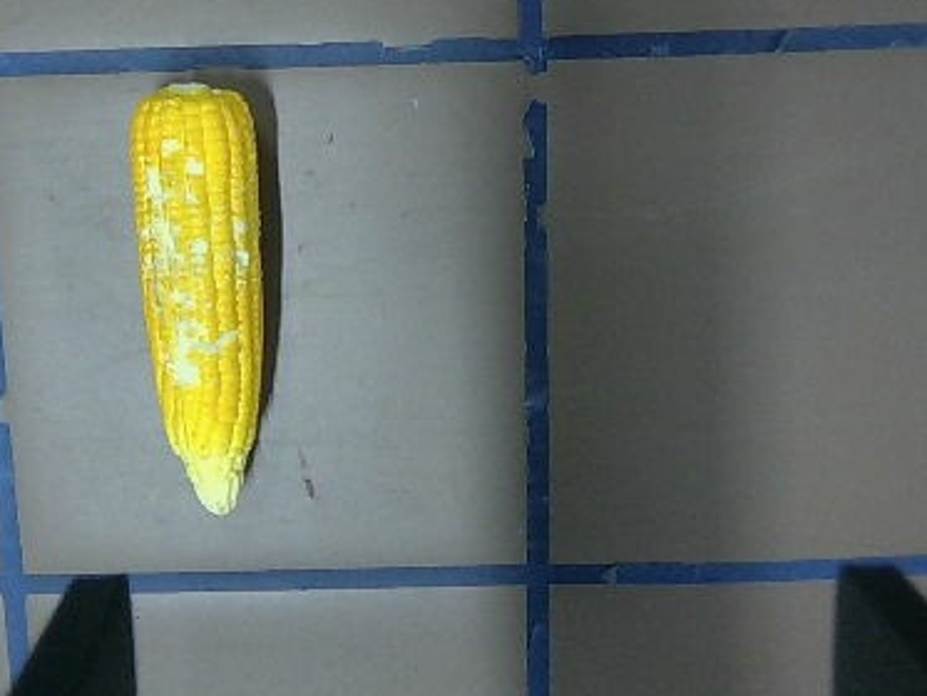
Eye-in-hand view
The lateral move that lines the hand up with the corn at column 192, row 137 is 9cm left.
For the arm to point straight at the corn, its up/down shift in the gripper's own frame is 4cm up.
The depth at the corn is 44cm.
